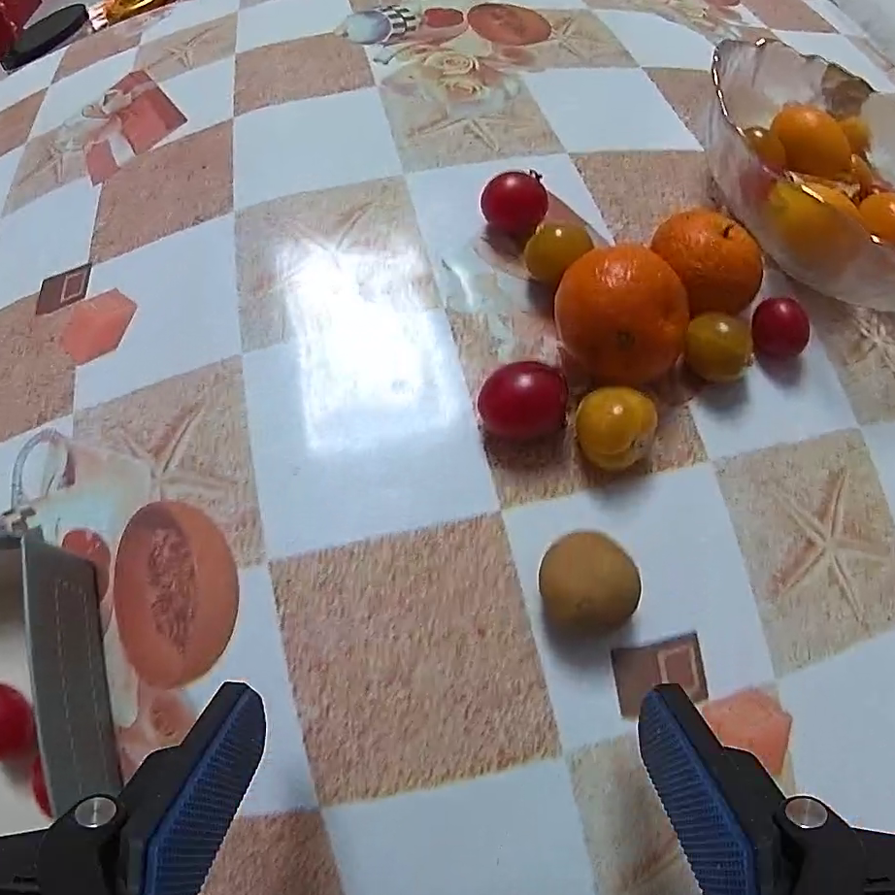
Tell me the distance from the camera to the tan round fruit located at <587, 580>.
13.5 centimeters
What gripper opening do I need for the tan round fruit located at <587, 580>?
2.4 centimeters
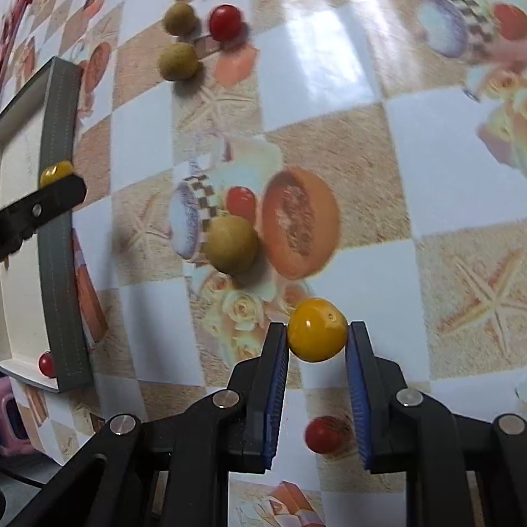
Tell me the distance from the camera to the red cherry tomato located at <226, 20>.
16.3 centimeters
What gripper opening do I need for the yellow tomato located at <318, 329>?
2.1 centimeters
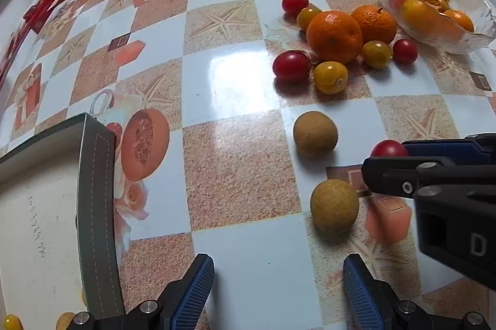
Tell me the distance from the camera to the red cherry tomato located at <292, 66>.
13.7 centimeters
